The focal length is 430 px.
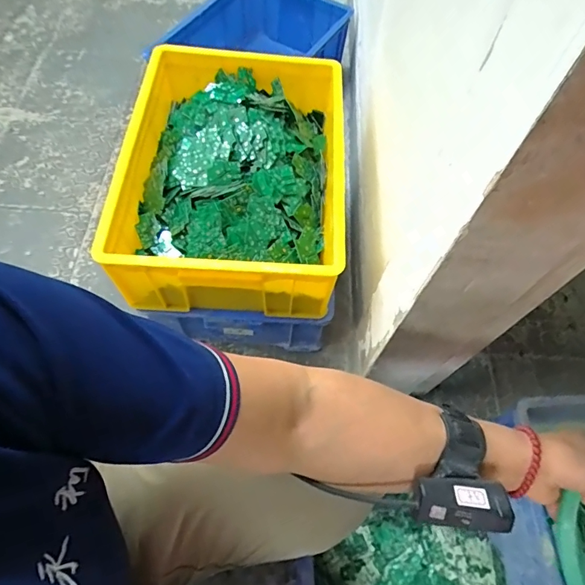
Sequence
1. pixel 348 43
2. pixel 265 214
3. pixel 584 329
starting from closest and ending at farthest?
pixel 265 214 → pixel 584 329 → pixel 348 43

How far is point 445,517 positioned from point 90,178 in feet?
3.747

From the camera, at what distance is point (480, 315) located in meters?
0.487

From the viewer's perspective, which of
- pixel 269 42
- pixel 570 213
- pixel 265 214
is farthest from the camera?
pixel 269 42

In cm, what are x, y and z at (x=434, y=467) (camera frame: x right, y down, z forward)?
(11.8, 14.4, 35.7)

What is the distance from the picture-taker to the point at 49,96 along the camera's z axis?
1.300 m

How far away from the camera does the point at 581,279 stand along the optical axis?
3.302 ft

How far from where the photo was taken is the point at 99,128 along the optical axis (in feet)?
3.952

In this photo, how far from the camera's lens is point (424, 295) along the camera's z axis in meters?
0.448

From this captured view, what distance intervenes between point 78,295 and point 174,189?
1.713 ft

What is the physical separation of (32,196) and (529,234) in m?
1.128

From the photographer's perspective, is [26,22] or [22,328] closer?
[22,328]

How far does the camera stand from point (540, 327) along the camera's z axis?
944mm

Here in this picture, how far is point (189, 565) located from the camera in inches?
15.91

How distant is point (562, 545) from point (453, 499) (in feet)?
0.525

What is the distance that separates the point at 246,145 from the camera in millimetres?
708

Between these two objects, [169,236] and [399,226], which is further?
[399,226]

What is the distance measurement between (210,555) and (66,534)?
0.224 meters

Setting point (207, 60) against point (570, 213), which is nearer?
point (570, 213)

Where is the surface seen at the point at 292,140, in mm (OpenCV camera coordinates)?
(1, -270, 768)

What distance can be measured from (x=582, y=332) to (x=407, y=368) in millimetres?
549

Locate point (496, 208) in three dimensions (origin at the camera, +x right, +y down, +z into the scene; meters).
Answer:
(0.151, -0.063, 0.321)

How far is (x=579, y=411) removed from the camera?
67.6cm
